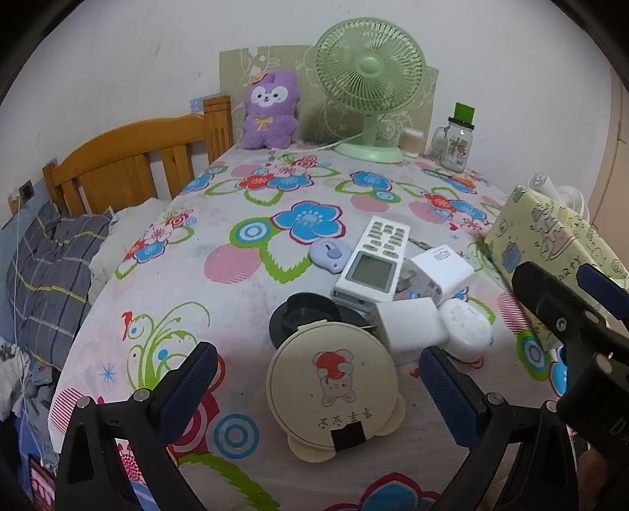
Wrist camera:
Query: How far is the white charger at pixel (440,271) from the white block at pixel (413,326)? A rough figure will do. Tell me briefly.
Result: Just about 7 cm.
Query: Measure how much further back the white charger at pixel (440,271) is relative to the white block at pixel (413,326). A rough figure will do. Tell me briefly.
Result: The white charger at pixel (440,271) is farther by 4 cm.
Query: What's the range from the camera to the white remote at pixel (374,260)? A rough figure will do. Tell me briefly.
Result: Somewhere near 20 cm.
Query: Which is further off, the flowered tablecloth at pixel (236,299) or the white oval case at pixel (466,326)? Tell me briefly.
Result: The flowered tablecloth is the more distant one.
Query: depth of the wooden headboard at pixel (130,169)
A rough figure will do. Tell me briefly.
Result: 56 cm, roughly.
